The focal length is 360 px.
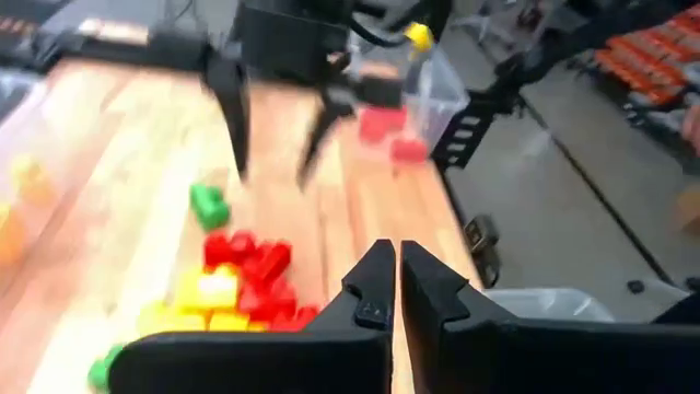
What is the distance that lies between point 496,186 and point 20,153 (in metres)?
2.239

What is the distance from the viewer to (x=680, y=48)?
3058 mm

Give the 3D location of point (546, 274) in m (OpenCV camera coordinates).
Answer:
(0.983, 0.373, 1.790)

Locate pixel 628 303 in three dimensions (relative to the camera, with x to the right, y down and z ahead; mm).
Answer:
(1392, 521, 1770)

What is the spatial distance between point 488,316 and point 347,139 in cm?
64.7

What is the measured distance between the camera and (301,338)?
0.036 m

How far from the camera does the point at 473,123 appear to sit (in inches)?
35.80

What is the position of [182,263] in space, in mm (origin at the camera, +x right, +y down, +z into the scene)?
(-214, 78, 443)

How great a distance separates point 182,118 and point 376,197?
378mm

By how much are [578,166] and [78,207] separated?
2.957 m

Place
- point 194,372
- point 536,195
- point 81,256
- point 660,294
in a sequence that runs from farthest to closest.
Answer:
point 536,195
point 660,294
point 81,256
point 194,372

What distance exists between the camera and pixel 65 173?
47.6 cm

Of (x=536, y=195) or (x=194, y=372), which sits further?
(x=536, y=195)

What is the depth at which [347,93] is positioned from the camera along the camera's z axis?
0.274 metres

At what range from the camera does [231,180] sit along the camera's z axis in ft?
1.833

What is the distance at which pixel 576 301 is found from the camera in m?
0.344

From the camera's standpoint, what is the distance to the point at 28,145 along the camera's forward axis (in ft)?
1.249

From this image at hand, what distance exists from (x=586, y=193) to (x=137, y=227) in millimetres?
2676

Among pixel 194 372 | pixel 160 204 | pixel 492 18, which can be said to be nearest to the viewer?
pixel 194 372

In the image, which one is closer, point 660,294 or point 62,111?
point 62,111

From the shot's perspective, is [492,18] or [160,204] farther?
[492,18]

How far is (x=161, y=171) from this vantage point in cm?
54.1

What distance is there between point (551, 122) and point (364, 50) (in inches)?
112.79
